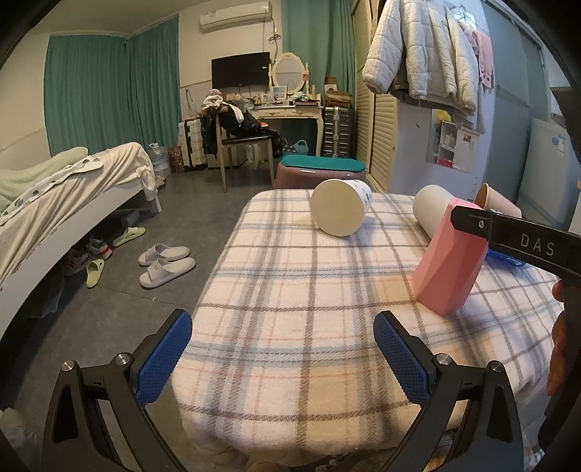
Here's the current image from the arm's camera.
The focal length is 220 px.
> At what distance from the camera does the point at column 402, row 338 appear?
3.1 in
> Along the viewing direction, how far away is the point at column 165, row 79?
83.5 in
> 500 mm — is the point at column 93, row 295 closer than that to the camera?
no
